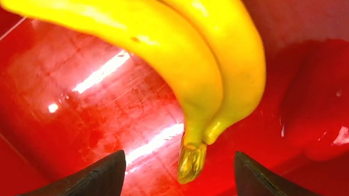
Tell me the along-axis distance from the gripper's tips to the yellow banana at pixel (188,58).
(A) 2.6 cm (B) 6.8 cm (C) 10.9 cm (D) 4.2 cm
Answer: (D) 4.2 cm
